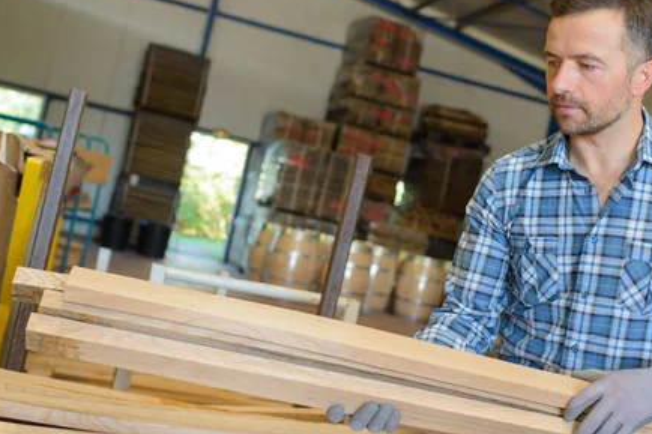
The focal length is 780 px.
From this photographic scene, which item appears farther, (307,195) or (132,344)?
(307,195)

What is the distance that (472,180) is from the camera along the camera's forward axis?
40.8 feet

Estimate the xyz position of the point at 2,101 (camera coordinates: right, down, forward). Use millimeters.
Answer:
(-4907, -1760, 12210)

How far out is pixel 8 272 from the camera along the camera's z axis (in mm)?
3374

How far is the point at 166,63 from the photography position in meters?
12.1

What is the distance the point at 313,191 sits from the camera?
1108 centimetres

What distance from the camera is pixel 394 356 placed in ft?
5.37

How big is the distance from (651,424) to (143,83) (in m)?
11.2

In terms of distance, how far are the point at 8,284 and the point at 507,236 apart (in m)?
2.23

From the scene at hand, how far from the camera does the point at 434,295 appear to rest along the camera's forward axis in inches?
412

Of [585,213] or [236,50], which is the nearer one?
[585,213]

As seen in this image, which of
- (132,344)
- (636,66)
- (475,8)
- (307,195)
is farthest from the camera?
(475,8)

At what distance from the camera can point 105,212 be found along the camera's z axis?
41.5 ft

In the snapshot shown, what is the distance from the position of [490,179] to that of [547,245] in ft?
0.88

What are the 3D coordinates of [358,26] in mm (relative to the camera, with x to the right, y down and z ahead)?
(514, -3032, 12408)

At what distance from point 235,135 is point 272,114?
1.03 metres

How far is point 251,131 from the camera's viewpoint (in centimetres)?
1323

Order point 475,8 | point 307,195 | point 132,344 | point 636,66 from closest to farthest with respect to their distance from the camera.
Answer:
1. point 132,344
2. point 636,66
3. point 307,195
4. point 475,8

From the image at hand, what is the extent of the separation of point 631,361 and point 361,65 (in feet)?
33.1

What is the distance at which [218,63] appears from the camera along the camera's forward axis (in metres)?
13.0

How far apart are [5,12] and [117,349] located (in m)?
11.7

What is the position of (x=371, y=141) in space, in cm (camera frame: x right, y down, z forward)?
(69, -113, 1173)

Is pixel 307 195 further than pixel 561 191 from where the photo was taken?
Yes
